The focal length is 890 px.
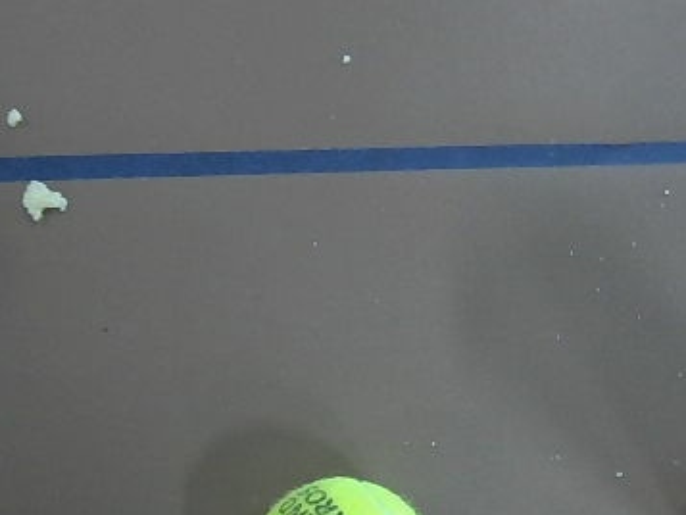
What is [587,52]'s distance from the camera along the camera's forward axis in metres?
0.393

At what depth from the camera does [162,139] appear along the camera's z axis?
0.356 meters

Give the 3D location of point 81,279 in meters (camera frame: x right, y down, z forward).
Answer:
(-0.103, 0.009, 0.347)

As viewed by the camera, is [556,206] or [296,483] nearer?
[296,483]

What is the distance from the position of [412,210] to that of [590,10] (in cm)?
11.8

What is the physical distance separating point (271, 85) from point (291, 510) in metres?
0.168

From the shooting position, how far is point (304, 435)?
36.0cm

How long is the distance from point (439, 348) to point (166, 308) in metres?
0.114

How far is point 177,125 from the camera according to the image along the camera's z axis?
1.172 feet

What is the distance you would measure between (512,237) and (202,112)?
13.9 centimetres

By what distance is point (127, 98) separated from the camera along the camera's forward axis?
1.161ft

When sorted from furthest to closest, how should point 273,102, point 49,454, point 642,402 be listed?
point 642,402
point 273,102
point 49,454

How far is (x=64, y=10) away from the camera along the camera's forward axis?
35.1cm

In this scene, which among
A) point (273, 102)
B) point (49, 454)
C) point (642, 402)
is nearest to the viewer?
point (49, 454)

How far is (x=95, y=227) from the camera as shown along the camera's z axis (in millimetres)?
349

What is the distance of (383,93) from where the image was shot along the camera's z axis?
0.374 meters

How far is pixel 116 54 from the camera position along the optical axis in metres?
0.354

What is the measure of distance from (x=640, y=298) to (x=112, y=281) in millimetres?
223

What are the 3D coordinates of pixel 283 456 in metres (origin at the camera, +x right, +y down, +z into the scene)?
(-0.024, 0.081, 0.358)

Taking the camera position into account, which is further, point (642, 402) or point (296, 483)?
point (642, 402)

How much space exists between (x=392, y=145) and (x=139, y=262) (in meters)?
0.115

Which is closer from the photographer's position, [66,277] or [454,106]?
[66,277]

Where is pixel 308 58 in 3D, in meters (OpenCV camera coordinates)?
(-0.014, -0.082, 0.369)
